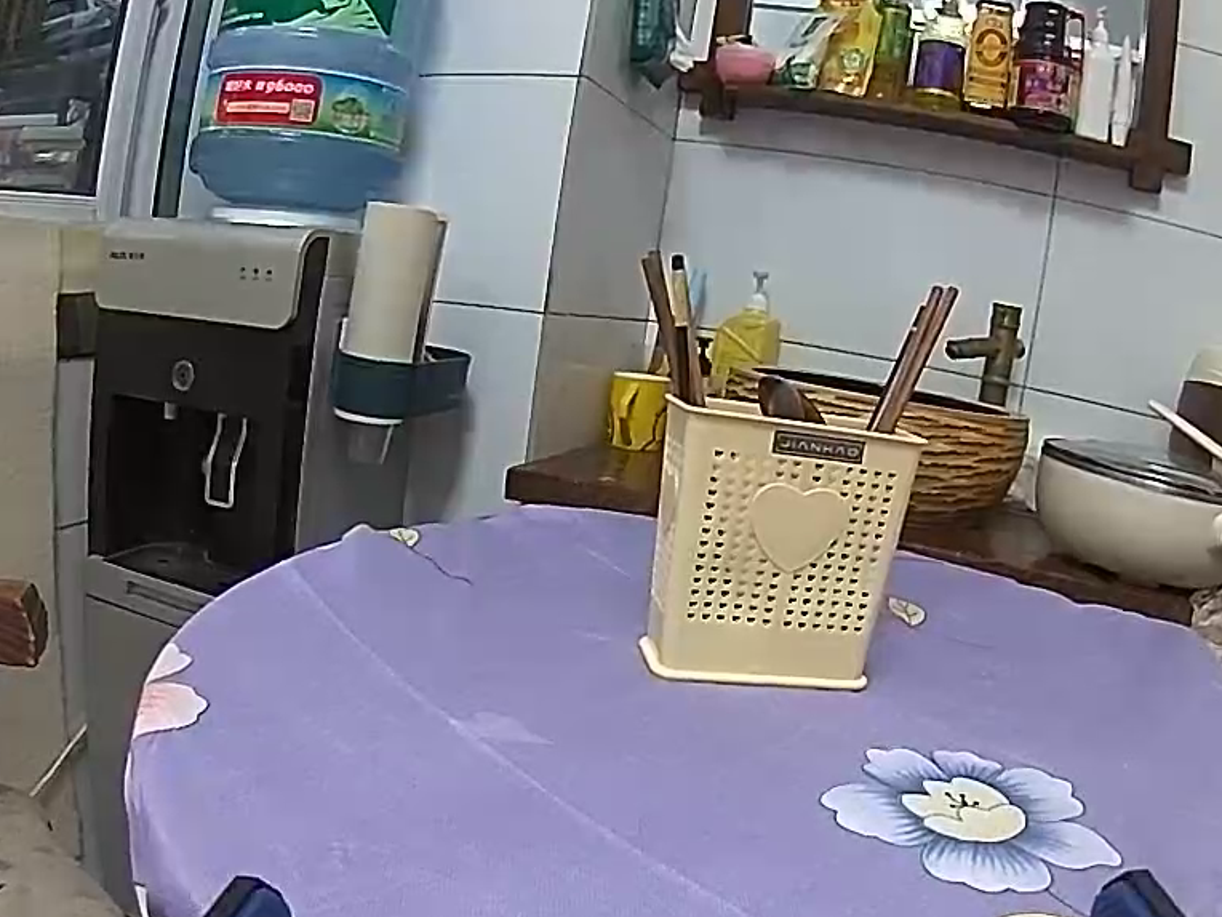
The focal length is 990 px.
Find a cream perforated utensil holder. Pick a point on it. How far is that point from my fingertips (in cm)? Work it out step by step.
Where the fingertips would meet: pixel (686, 852), depth ≈ 13.1 cm
Cream perforated utensil holder: pixel (781, 519), depth ≈ 54.7 cm
Ahead = object depth - fingertip depth = 54.7 - 13.1 = 41.6 cm
Right of the fingertips ≈ 5.2 cm
Down from the fingertips ≈ -7.8 cm
Total distance = sqrt(ahead^2 + right^2 + down^2) = sqrt(41.6^2 + 5.2^2 + (-7.8)^2) = 42.6 cm
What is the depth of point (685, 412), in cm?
52.1
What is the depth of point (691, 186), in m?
1.47
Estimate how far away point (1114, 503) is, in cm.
98.5
